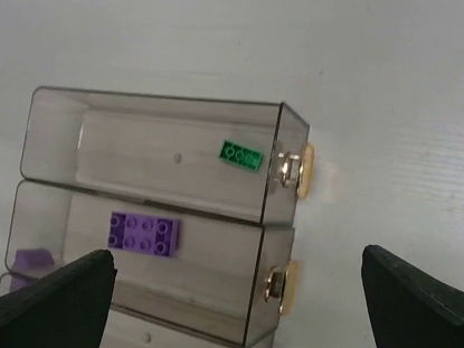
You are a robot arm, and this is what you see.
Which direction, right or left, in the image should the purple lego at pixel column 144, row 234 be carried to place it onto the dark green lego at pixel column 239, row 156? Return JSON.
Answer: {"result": "right"}
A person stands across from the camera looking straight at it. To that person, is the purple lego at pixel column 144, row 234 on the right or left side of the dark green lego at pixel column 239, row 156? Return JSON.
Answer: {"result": "right"}
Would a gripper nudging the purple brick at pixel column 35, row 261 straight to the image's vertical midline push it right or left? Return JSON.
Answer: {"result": "right"}
